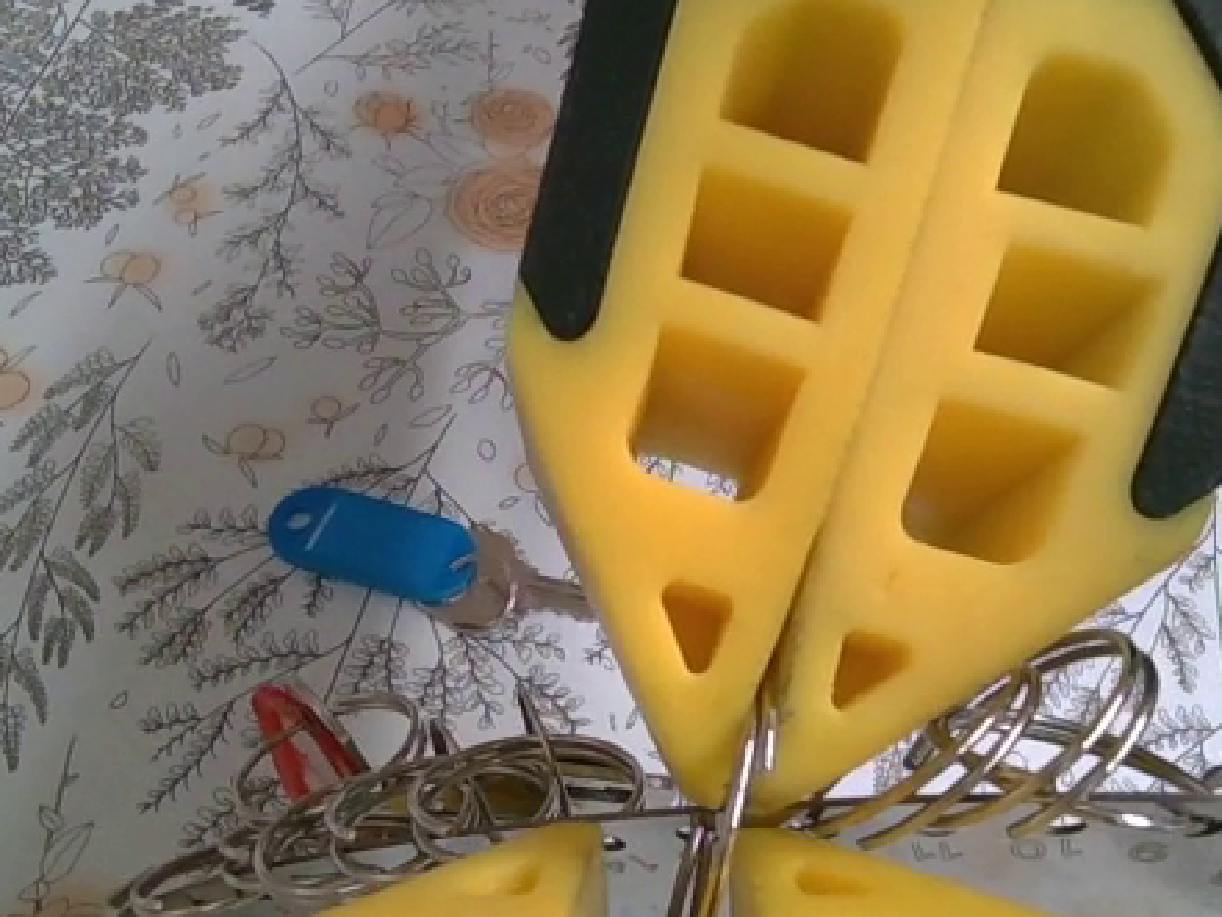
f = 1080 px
Query: Quick one: depth of the blue key located at (x=397, y=549)?
Options: 56.3 inches | 9.6 inches | 31.2 inches | 17.3 inches
Result: 9.6 inches
Query: how big is the blue key located at (x=397, y=549) lengthwise
Options: 1.9 inches | 0.2 inches | 0.9 inches | 0.4 inches
Result: 1.9 inches
Query: How much jaw opening does the blue key located at (x=397, y=549) require? [inches]
Result: 0.8 inches.
